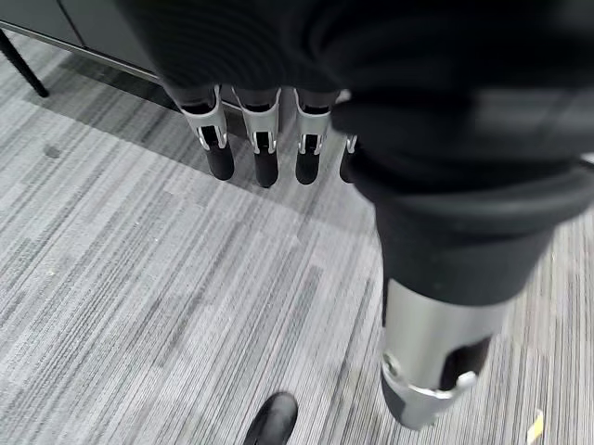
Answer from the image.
In the actual world, the point at (187, 386) is how far from the point at (250, 115)?
about 56.8 centimeters
Distance of the point at (302, 68) from camera < 12 centimeters?
yes
How far away from the viewer does the point at (188, 318) sit?
about 59.6 centimeters
Can you tell how far the point at (250, 115) is from the camera?
about 13.8 centimeters
From where this photo was taken, how far away is the point at (286, 363)?
about 58.8 centimeters
How far is the point at (187, 386) from where the picture was taken?
about 55.2 centimeters
Checking: how far is the point at (302, 68) from the point at (188, 318)?
about 61.3 centimeters
I want to know how far the point at (171, 384) is from the camera.
about 55.0 centimeters
